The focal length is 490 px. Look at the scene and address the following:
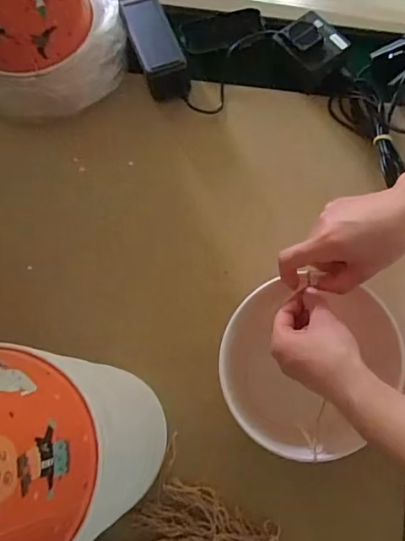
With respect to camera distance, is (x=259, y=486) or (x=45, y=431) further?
(x=259, y=486)

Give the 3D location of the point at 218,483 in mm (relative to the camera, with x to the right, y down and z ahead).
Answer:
(22, 233, 535)

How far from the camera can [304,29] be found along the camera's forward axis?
1.979 feet

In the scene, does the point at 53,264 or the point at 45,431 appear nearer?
the point at 45,431

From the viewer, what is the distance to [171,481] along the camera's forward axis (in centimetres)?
52.7

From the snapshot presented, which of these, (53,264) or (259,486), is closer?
(259,486)

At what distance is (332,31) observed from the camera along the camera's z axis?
608 mm

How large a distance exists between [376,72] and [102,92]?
350 mm

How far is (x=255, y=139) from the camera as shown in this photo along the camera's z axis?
64.6 centimetres

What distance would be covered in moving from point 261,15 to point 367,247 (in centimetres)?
43.2

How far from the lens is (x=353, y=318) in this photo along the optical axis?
2.107ft

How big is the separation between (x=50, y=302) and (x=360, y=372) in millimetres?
388

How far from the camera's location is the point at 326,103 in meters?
0.63

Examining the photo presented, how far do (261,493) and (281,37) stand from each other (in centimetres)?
55.0

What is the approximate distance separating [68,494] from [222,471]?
27.3 centimetres

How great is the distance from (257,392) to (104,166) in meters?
0.37

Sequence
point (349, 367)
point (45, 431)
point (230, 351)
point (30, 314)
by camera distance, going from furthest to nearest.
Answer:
point (30, 314) > point (230, 351) > point (349, 367) > point (45, 431)

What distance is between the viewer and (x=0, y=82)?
0.62 meters

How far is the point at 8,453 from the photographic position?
25.5 cm

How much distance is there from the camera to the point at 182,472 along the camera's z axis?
1.737 feet

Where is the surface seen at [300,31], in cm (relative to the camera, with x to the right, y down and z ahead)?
(12.7, -29.9, 60.2)

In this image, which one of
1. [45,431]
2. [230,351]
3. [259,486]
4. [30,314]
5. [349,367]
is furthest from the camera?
[30,314]

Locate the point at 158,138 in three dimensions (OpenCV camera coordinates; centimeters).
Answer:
(-5.1, -17.0, 64.6)
